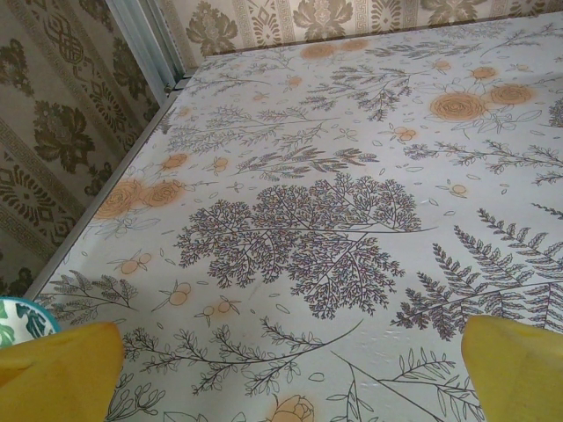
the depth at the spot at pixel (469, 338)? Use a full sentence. The spot at pixel (469, 338) is at a depth of 9.0 centimetres.
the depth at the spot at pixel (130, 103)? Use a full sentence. The spot at pixel (130, 103) is at a depth of 42.2 centimetres.
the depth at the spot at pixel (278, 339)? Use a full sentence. The spot at pixel (278, 339) is at a depth of 17.1 centimetres.
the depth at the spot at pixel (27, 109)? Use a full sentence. The spot at pixel (27, 109) is at a depth of 29.7 centimetres.
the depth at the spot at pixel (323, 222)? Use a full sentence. The spot at pixel (323, 222) is at a depth of 21.6 centimetres.
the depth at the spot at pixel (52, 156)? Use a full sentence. The spot at pixel (52, 156) is at a depth of 32.0 centimetres.
